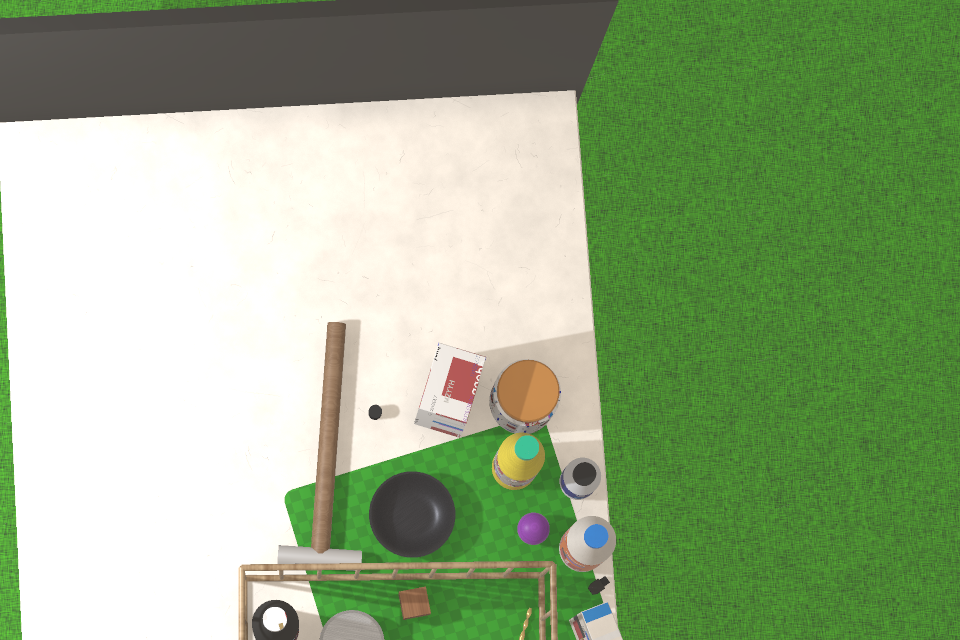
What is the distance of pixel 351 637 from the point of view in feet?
12.729

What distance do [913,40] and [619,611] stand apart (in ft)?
3.376

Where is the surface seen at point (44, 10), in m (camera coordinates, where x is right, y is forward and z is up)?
(-0.684, 4.674, 0.486)

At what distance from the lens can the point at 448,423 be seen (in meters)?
3.862

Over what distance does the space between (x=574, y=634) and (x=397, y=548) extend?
26.1 centimetres

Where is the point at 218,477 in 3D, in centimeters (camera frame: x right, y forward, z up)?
(-34.6, 393.8, -20.8)

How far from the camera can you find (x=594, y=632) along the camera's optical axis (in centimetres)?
376.1

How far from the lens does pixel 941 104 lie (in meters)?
4.737

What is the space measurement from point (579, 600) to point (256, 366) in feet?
1.739

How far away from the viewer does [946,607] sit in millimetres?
4608

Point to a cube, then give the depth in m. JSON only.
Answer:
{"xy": [414, 603], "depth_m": 3.891}

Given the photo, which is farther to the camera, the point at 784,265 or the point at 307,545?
the point at 784,265

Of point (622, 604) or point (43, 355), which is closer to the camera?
point (43, 355)

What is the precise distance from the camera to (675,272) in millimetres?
4667

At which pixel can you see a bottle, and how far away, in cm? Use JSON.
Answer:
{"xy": [518, 461], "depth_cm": 377.6}

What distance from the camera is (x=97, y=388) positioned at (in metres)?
3.947

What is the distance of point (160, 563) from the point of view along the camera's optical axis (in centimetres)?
391.6

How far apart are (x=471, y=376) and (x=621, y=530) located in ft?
2.795

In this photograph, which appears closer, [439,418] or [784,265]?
[439,418]
